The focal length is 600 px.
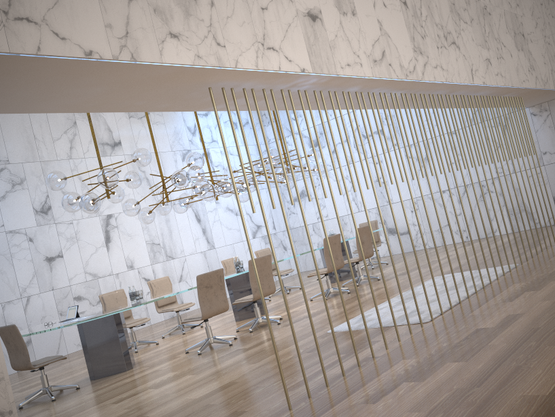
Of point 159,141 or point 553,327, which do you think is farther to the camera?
point 159,141

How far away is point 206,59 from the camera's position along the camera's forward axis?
413 centimetres

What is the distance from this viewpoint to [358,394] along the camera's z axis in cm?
437

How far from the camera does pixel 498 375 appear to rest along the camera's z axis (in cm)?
401

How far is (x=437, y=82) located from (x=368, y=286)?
427 cm

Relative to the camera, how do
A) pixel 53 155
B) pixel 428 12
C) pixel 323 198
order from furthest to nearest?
pixel 323 198 → pixel 53 155 → pixel 428 12

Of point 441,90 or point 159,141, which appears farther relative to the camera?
point 159,141

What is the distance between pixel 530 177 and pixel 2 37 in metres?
11.8

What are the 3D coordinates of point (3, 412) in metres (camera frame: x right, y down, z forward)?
(-1.22, 0.90, 2.65)

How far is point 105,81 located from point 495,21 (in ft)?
22.8

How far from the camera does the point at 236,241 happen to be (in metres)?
15.3

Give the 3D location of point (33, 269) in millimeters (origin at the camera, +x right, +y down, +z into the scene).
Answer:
(-4556, 1142, 11203)

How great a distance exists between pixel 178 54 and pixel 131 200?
18.9 feet

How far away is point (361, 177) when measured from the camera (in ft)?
50.4

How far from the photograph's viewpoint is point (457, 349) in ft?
16.1

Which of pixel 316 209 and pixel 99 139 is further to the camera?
pixel 316 209

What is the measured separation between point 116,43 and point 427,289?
5908mm

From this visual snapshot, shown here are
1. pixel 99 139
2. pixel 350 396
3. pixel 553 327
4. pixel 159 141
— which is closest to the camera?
pixel 350 396

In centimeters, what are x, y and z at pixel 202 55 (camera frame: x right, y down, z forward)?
(-51, -104, 411)

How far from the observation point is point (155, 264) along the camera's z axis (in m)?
13.3

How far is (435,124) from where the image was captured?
1393 cm

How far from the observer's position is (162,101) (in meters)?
4.72

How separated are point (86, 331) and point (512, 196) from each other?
9371 mm
